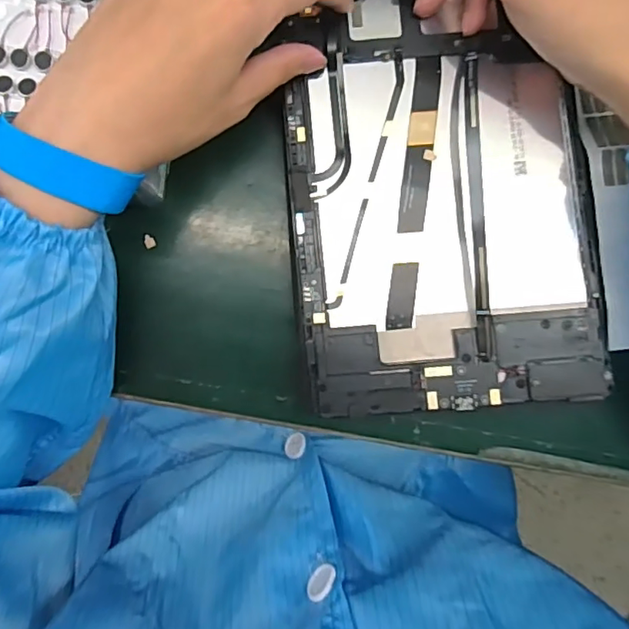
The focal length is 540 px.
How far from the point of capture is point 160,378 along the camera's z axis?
0.976 ft

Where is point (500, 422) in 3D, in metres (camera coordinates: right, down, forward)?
(0.097, 0.055, 0.313)

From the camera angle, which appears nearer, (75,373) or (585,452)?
(75,373)

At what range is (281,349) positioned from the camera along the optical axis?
300 mm

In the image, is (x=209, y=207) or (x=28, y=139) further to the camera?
(x=209, y=207)

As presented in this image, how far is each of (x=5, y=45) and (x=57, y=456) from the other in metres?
0.233

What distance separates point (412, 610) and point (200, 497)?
0.155m

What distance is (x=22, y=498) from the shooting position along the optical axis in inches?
11.79

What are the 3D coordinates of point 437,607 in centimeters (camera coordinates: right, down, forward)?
(5.8, 14.1, 29.5)

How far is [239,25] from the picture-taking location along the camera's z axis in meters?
0.202

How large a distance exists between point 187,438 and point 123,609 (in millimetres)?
165

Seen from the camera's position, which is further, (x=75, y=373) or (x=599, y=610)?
(x=599, y=610)

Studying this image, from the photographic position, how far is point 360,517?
0.363m

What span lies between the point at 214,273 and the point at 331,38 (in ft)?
0.463

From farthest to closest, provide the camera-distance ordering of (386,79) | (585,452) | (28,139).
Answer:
(585,452)
(386,79)
(28,139)

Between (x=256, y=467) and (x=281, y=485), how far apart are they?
0.071ft

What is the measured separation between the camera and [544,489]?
1.059 m

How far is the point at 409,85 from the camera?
0.911 ft

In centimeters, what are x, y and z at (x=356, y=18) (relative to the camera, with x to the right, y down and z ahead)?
(2.2, -16.0, 27.3)

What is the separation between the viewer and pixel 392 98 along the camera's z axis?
27.8 centimetres

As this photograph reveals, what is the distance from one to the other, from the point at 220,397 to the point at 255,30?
189 millimetres

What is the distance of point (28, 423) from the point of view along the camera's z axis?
0.269 meters

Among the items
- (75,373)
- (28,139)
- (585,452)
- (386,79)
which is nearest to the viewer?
(28,139)
